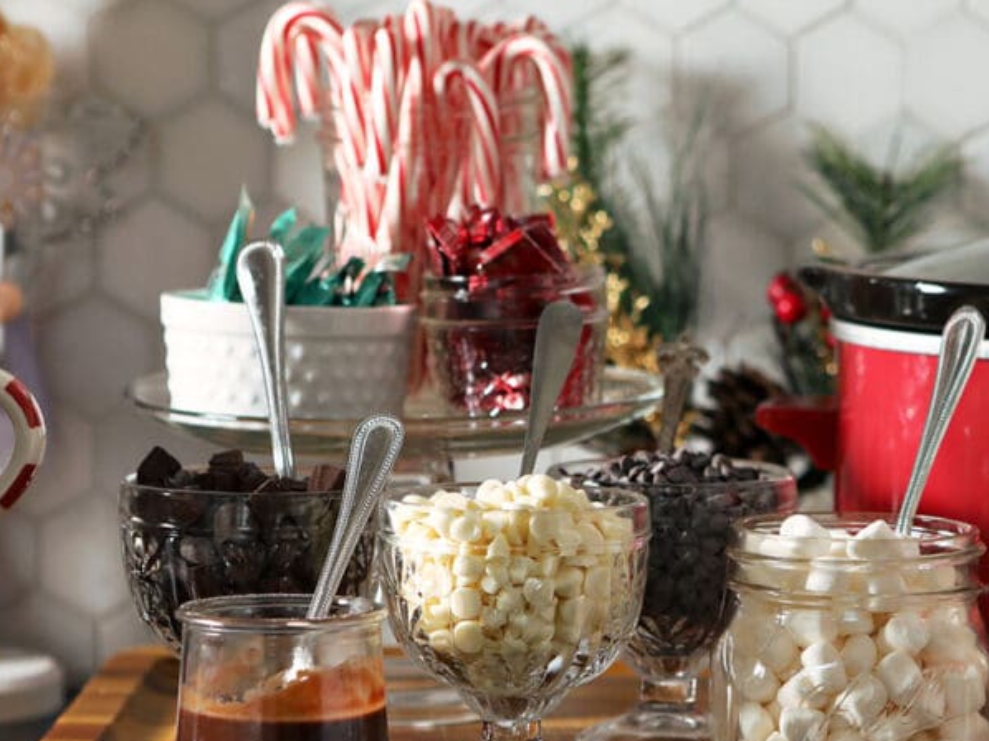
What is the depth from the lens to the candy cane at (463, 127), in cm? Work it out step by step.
Opposite edges: (459, 60), (465, 210)
True size parallel to the image plane ≈ 5.9 cm
Size in the image = √((465 - 459)² + (210 - 60)²) = 150 px
Focal length ≈ 4020 px
Depth = focal length × true size / size in the image = 4020 × 5.9 / 150 = 158.1 cm
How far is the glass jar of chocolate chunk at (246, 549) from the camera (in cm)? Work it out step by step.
Opposite edges: (120, 544), (373, 544)
True size parallel to the image plane ≈ 8.5 cm
Size in the image = 373 - 120 = 253 px
Depth = focal length × true size / size in the image = 4020 × 8.5 / 253 = 135.1 cm
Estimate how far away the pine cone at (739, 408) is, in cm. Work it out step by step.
Opposite edges: (703, 379), (791, 462)
True size parallel to the image plane ≈ 5.4 cm
Size in the image = √((791 - 703)² + (462 - 379)²) = 121 px
Depth = focal length × true size / size in the image = 4020 × 5.4 / 121 = 179.4 cm
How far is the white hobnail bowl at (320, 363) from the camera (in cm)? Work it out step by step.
Opposite edges: (163, 350), (409, 368)
True size parallel to the image plane ≈ 8.9 cm
Size in the image = √((409 - 163)² + (368 - 350)²) = 247 px
Depth = focal length × true size / size in the image = 4020 × 8.9 / 247 = 144.9 cm
